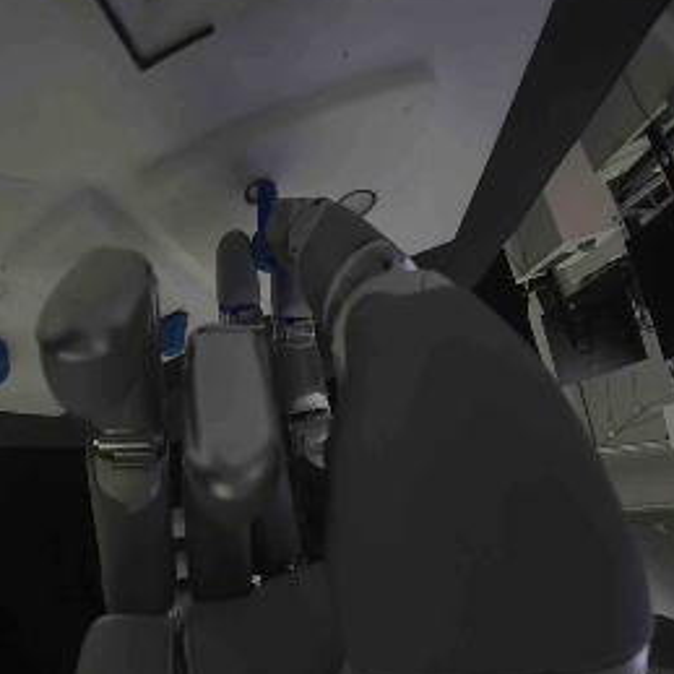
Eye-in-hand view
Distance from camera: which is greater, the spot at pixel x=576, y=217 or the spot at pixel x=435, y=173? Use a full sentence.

Of the pair the spot at pixel x=576, y=217 and the spot at pixel x=435, y=173, the one farther out is the spot at pixel x=576, y=217.

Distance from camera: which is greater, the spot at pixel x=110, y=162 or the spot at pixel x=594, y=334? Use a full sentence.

Of the pair the spot at pixel x=110, y=162 and the spot at pixel x=594, y=334, the one farther out is the spot at pixel x=594, y=334.

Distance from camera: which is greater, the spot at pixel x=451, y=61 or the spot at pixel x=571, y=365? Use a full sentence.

Of the pair the spot at pixel x=451, y=61 and the spot at pixel x=571, y=365, the one farther out is the spot at pixel x=571, y=365.

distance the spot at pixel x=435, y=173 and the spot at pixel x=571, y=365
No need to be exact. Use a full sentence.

The segment joining the spot at pixel x=435, y=173 and the spot at pixel x=571, y=365 has a length of 148 centimeters.

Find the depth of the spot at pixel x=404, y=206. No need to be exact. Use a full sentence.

The z-distance from the camera to the spot at pixel x=404, y=206 is 19 centimeters.

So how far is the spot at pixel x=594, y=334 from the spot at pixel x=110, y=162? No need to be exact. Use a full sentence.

In the real scene, the spot at pixel x=594, y=334 and the spot at pixel x=110, y=162 are separated by 165 centimeters, point to point.

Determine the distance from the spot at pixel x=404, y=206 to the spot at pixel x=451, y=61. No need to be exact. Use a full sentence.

Measured in 3D, the distance from the spot at pixel x=404, y=206 to the spot at pixel x=451, y=61 is 8 centimeters.

